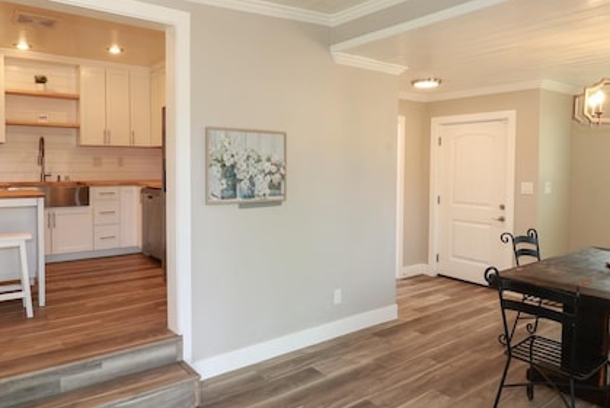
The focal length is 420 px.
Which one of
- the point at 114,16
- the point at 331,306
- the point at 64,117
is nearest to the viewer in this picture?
the point at 114,16

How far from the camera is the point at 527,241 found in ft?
13.7

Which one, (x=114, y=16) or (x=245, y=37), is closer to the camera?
(x=114, y=16)

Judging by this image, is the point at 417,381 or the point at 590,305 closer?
the point at 590,305

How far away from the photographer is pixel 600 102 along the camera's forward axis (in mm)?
3336

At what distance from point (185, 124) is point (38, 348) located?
5.86 feet

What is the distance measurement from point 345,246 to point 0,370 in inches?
107

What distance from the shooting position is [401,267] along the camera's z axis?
612 centimetres

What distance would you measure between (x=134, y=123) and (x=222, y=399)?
14.1ft

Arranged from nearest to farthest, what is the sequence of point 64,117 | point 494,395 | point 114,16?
point 114,16 → point 494,395 → point 64,117

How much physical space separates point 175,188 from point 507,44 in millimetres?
2816

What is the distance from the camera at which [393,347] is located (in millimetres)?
3770

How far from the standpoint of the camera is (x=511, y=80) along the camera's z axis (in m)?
5.15

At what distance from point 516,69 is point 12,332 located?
5.14 m

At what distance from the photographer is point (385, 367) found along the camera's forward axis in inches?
134

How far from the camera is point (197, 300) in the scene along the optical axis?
299 centimetres

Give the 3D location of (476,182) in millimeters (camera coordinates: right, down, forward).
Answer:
(2219, -287, 5777)

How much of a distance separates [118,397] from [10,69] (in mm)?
4681

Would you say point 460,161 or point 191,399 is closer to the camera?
point 191,399

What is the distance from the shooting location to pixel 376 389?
3.08 m

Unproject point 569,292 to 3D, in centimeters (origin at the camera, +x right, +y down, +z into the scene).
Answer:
(158, 53, 274)

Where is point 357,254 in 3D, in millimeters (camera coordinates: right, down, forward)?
(470, 463, 4036)

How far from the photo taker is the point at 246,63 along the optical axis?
311 cm
